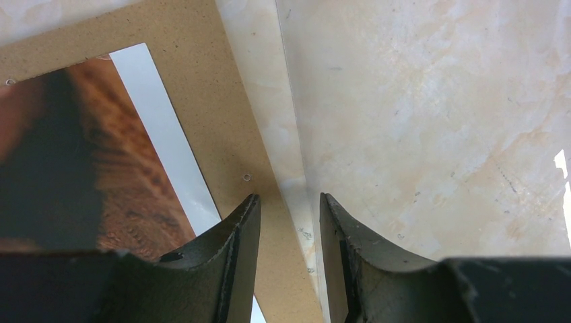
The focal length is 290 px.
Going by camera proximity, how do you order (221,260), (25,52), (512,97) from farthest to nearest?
(512,97) → (25,52) → (221,260)

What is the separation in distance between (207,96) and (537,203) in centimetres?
20.1

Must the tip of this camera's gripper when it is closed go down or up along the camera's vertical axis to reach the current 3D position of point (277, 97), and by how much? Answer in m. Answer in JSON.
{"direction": "up", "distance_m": 0.051}

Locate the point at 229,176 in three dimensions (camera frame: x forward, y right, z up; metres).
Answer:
(0.152, -0.032, -0.008)

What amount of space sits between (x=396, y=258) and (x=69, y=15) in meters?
0.157

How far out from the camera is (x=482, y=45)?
0.143 metres

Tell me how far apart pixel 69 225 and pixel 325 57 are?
155 mm

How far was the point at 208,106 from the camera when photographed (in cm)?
14.0

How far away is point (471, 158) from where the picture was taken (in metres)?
0.161

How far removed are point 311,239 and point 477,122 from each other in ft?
0.364

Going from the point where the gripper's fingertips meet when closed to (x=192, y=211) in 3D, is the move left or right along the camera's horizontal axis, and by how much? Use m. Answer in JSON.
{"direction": "left", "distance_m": 0.052}

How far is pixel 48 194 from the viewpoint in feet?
0.470

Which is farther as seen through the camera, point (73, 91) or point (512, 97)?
point (512, 97)

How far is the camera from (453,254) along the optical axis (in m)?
0.181

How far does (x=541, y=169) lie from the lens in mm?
168

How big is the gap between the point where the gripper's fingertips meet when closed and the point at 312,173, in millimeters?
19

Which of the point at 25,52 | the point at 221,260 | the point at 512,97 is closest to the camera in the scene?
the point at 221,260

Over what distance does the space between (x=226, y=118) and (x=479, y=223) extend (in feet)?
0.528

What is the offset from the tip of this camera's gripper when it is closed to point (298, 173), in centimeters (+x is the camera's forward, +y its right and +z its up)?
(0.6, 0.4, 1.3)

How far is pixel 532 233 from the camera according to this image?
181 millimetres

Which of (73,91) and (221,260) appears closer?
(221,260)

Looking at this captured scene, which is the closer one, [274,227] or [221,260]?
[221,260]

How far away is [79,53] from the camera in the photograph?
12.7cm

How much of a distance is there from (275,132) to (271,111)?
1.1cm

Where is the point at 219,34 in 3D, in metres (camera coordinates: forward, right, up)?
(0.131, -0.032, 0.057)

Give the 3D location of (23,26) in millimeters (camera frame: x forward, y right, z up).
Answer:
(123, -114, 58)

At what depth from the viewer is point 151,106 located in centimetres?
13.7
